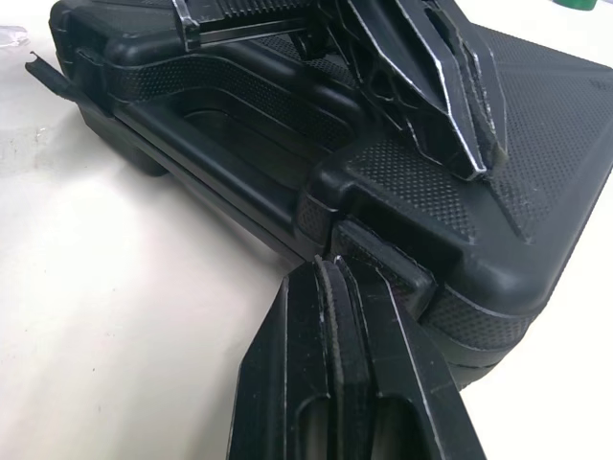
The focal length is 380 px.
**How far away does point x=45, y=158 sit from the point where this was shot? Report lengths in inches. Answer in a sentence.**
The depth is 7.4 inches.

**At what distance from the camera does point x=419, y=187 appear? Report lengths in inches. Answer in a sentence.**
I'd say 3.9 inches.

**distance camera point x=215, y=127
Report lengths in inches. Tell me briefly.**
7.2 inches.

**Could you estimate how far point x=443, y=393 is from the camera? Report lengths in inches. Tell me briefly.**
About 2.2 inches.

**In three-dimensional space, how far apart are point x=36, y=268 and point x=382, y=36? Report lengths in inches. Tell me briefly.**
Around 5.8 inches, point to point.

